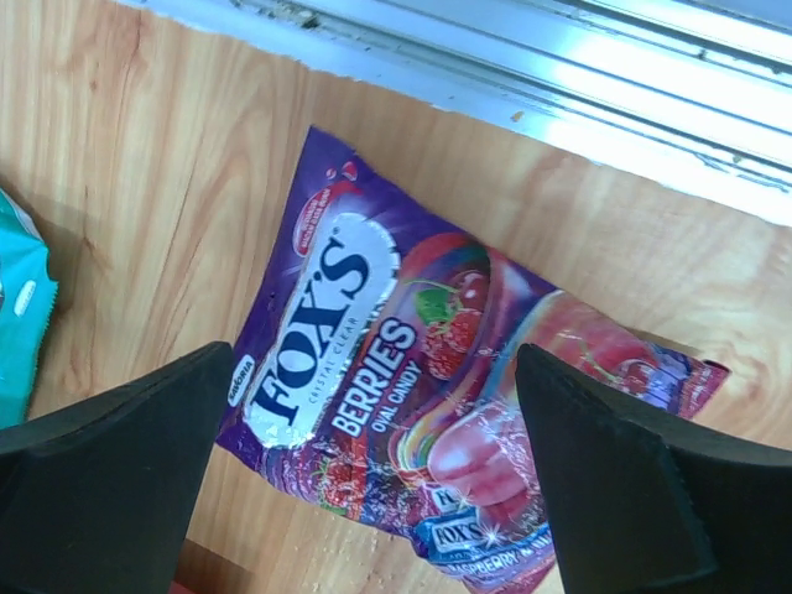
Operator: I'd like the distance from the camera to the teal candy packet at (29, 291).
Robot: ~0.200 m
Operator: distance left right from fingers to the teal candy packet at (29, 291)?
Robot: Left by 0.146 m
